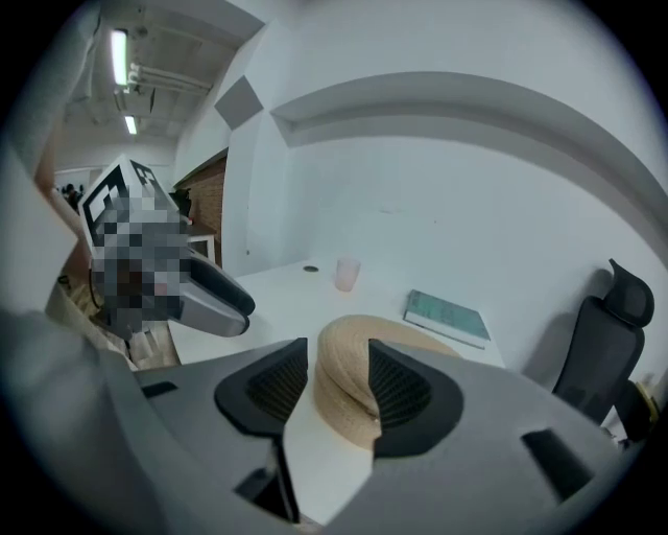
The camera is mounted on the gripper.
How far do you reckon the point at <392, 254> is from the point at <384, 299>? Use mm. A rough figure will do. Tell me briefly. Somewhere around 170 mm.
I need the depth offset of the point at <201, 214> relative to the point at <392, 254>, please. Use mm. A rough figure will do. Tell me briefly. Something like 1166 mm.
What distance is the point at <384, 299> from the camera at? Use mm. A rough figure will do. Tell me briefly. About 517 mm.
what is distance of the point at <229, 199> to the camera
Use mm. A rough figure will do. Tell me briefly. Depth: 806 mm.
how far away is the point at <280, 254> from the camera in this shot
Use mm. A rough figure will do. Tell me briefly. That's 914 mm.
In three-dimensional space, how far apart are the point at <229, 199> and the point at <307, 260>? Use mm. A rough figure will do. Tell me briefly. Somewhere around 628 mm.
